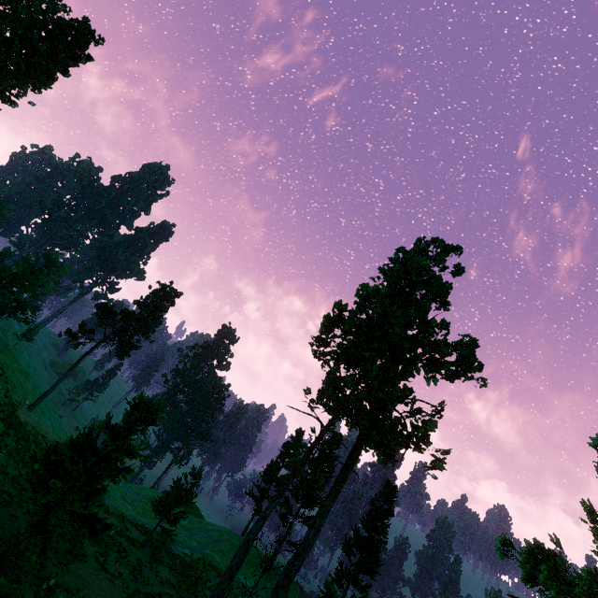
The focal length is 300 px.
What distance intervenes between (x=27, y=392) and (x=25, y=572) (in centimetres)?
4172

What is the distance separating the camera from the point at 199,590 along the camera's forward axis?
23.0 meters

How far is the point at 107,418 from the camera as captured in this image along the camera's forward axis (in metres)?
15.5

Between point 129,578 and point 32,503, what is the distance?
703 centimetres

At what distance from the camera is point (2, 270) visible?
159ft

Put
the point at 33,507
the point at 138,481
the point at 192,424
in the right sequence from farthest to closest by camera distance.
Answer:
1. the point at 138,481
2. the point at 192,424
3. the point at 33,507

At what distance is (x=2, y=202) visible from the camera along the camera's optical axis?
229 feet

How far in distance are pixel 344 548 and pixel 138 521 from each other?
73.7 ft

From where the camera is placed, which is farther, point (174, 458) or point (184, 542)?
point (174, 458)

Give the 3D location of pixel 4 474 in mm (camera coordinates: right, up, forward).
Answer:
(-15582, -9261, 15805)

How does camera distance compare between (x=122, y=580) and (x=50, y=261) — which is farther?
(x=50, y=261)

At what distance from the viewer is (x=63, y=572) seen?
15.0 meters

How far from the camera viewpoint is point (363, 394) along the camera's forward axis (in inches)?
1067

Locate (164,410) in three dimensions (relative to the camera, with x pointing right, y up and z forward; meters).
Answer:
(-7.33, -6.10, 16.34)

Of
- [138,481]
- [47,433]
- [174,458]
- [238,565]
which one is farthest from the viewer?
[138,481]

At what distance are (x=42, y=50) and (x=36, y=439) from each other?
36.5 m

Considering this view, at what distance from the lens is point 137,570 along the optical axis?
1844cm

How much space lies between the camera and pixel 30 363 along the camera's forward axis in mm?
67062

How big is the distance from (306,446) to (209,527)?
975 inches

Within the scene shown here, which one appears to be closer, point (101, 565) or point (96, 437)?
point (96, 437)

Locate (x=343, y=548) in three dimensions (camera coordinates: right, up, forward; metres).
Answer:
(5.07, -28.53, 34.12)

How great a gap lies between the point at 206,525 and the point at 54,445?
119 feet

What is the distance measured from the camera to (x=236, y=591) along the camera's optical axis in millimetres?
27062
